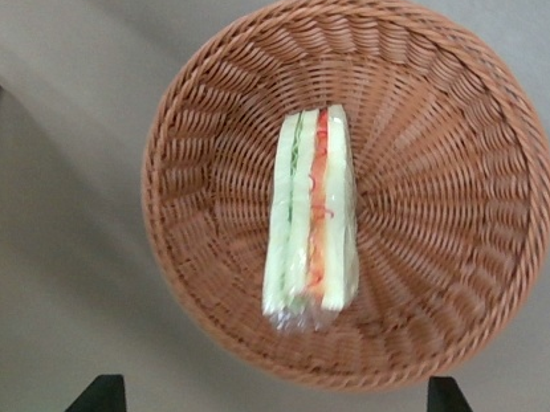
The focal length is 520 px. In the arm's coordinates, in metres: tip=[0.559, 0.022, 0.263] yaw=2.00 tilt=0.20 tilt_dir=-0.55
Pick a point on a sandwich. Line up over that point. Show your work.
Sandwich: pixel (313, 220)
Spot straight below the gripper: (341, 229)
Offset right in the picture ≈ -0.019 m
Offset up in the picture ≈ 0.005 m
Picture right, in the arm's axes = (cos(yaw), sin(yaw)) = (cos(2.00), sin(2.00)) = (-0.416, 0.909)
Picture up, in the arm's axes = (-sin(yaw), cos(yaw)) = (-0.909, -0.416)
Move = offset right × picture right + offset up × picture up = -0.019 × (-0.416, 0.909) + 0.005 × (-0.909, -0.416) = (0.003, -0.019) m
Target = tip + move = (0.559, 0.022) + (0.003, -0.019) = (0.562, 0.003) m
Distance to move = √(0.003² + (-0.019)²) = 0.019 m
Lined up to begin with (within 0.02 m)? 0.019 < 0.02, so yes
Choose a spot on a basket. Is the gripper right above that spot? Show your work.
Basket: pixel (448, 158)
Spot straight below the gripper: (341, 229)
Offset right in the picture ≈ 0.070 m
Offset up in the picture ≈ 0.033 m
Picture right, in the arm's axes = (cos(yaw), sin(yaw)) = (cos(2.00), sin(2.00)) = (-0.416, 0.909)
Picture up, in the arm's axes = (-sin(yaw), cos(yaw)) = (-0.909, -0.416)
Move = offset right × picture right + offset up × picture up = 0.070 × (-0.416, 0.909) + 0.033 × (-0.909, -0.416) = (-0.059, 0.050) m
Target = tip + move = (0.559, 0.022) + (-0.059, 0.050) = (0.500, 0.072) m
Distance to move = √((-0.059)² + 0.050²) = 0.077 m
Lined up (within 0.02 m)? 0.077 ≥ 0.02, so no
